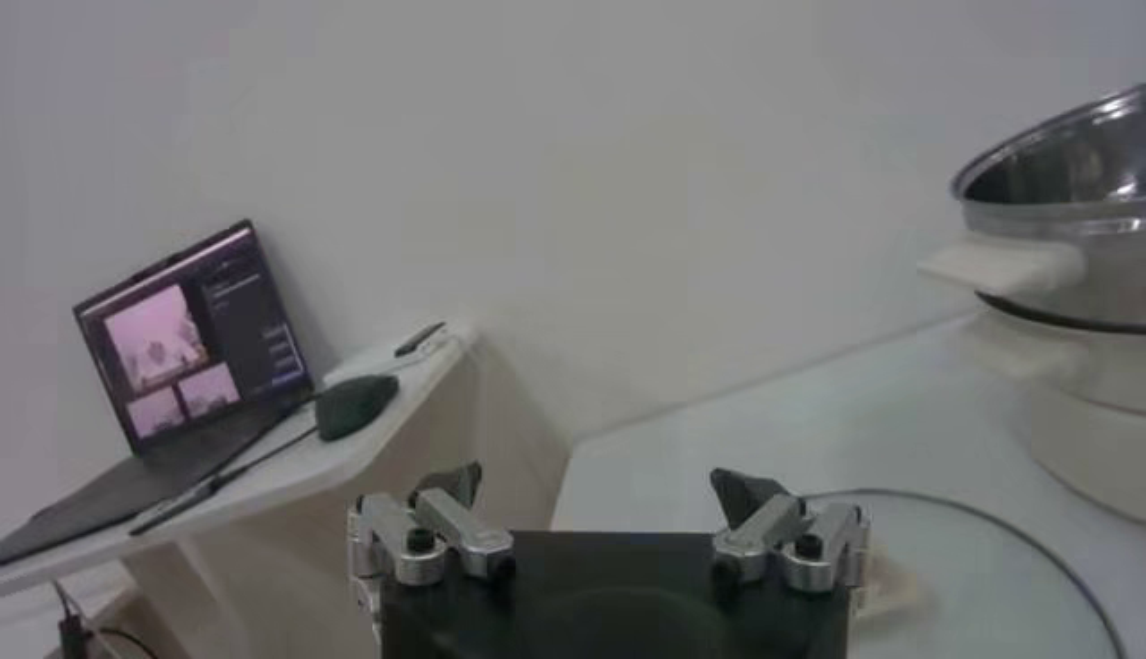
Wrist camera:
**As seen in the photo, which lies farther from the camera: the mouse or the laptop? Tell me briefly.**
The laptop is deeper.

**If you measured the mouse with a tape, what would you get along its longest side? Tell me briefly.**
I'd say 0.088 metres.

